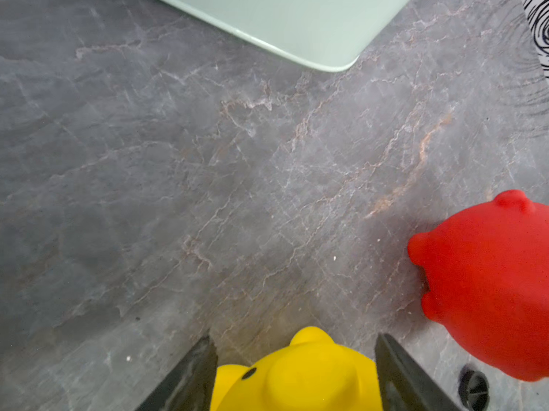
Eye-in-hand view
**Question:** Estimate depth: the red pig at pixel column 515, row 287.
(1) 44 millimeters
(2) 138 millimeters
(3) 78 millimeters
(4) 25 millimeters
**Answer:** (2) 138 millimeters

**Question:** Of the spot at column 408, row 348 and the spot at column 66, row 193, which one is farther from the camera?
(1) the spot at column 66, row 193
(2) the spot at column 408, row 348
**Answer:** (2) the spot at column 408, row 348

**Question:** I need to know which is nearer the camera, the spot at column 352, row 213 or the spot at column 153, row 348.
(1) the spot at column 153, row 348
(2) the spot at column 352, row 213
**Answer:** (1) the spot at column 153, row 348

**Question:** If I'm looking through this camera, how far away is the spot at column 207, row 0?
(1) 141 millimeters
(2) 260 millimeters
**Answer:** (1) 141 millimeters

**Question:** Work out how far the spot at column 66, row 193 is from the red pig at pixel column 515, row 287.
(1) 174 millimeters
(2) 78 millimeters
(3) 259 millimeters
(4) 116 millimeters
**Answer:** (3) 259 millimeters

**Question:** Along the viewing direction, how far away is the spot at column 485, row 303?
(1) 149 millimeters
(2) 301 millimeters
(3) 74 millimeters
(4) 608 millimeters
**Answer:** (1) 149 millimeters

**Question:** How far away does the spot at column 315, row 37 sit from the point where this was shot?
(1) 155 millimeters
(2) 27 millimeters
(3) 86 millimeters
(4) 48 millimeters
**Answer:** (1) 155 millimeters

